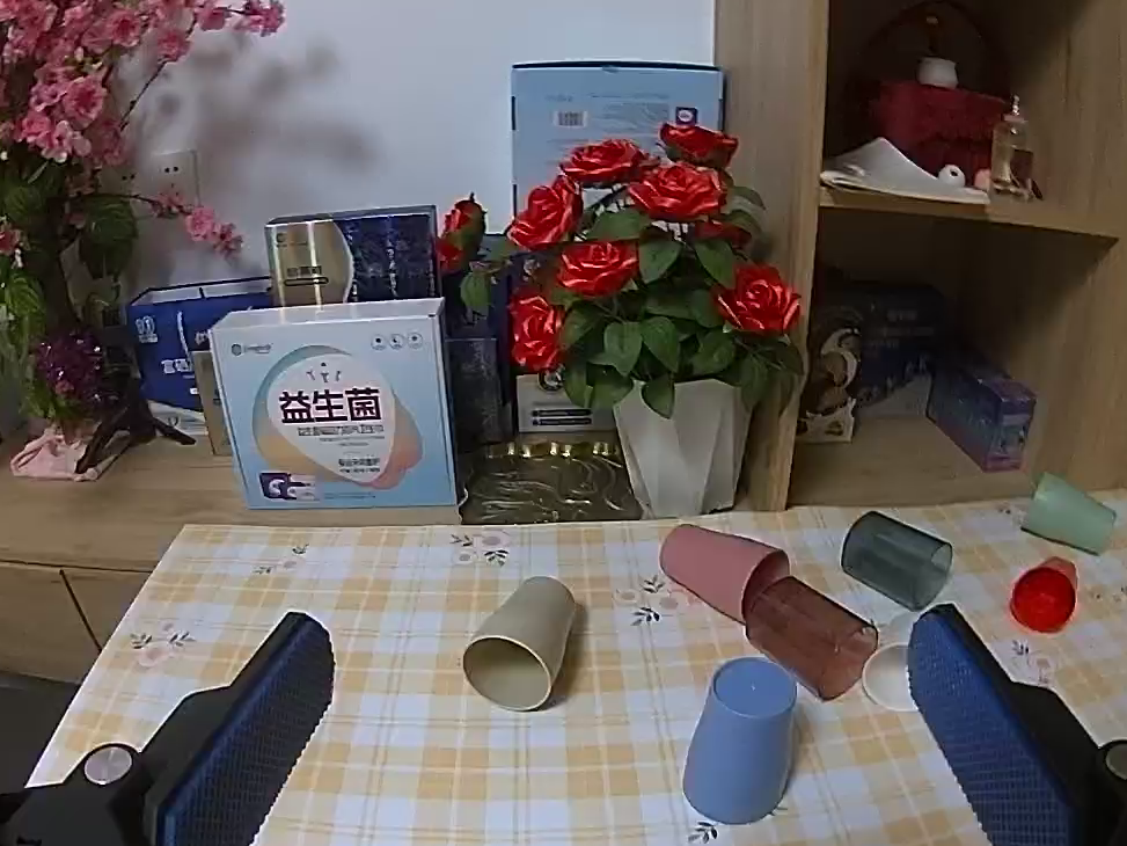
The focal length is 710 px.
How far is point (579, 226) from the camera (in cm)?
62.2
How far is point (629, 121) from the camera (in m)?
0.857
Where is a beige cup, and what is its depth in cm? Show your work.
Pixel: (514, 634)
Opposite edges: (483, 623), (563, 657)
Apparent size = √((563 − 483)² + (657 − 623)²) = 87 px
True size ≈ 6.3 cm
Depth = focal length × true size / apparent size = 710 × 6.3 / 87 = 51.4 cm
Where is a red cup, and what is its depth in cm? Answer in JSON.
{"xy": [1041, 603], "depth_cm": 57.9}
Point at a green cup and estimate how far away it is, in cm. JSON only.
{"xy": [1061, 515], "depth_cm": 68.0}
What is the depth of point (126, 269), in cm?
93.7
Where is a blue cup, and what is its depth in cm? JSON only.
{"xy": [739, 755], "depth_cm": 39.0}
